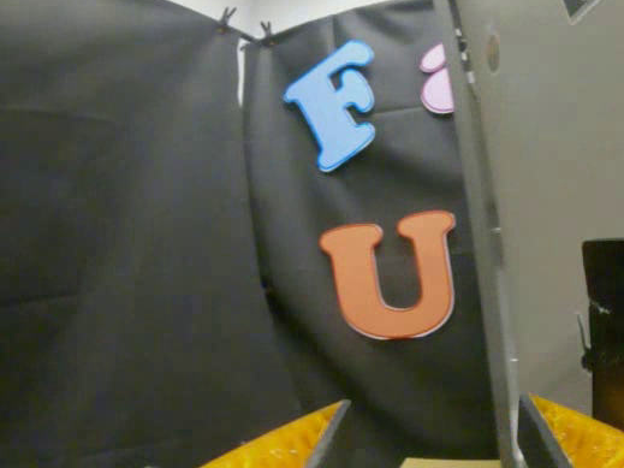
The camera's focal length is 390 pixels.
How far is the spot at x=154, y=72 from me, looking through this camera (m)?
Answer: approx. 0.745 metres
Compute the norm of the vector from the spot at x=350, y=146 to the spot at x=406, y=99. Use m.
Answer: approx. 0.179 metres
Let me know whether the spot at x=452, y=415 is farther from the camera than 0.3 metres. Return a boolean.
Answer: true
what's the real distance the spot at x=322, y=443 to the spot at x=267, y=207
Use m.
Answer: approx. 0.850 metres
How far away does the spot at x=402, y=48 sit from the point where this was shot (m)?
Answer: approx. 0.811 metres
Between the spot at x=406, y=99 and the spot at x=322, y=443, which is further from where the shot was taken?
Answer: the spot at x=406, y=99
depth from camera for the spot at x=267, y=207
Use m.
Answer: approx. 0.938 metres
